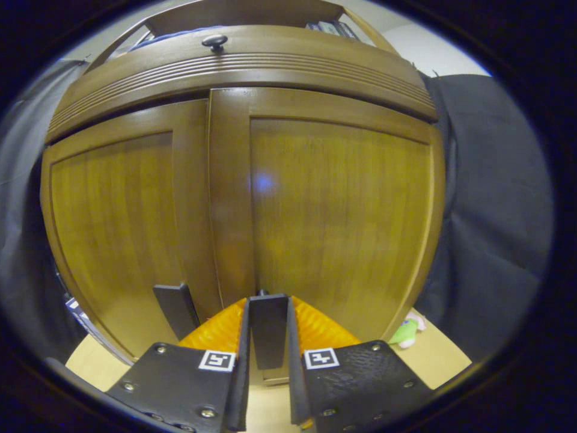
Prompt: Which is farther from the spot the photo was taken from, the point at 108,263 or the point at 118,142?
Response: The point at 108,263 is more distant.

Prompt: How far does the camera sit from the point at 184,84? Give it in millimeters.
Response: Maybe 109mm.

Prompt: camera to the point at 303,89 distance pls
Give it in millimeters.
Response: Depth: 135mm.

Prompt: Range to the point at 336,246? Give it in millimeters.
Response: It's 170mm away.

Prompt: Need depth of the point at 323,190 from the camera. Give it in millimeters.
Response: 154mm from the camera.

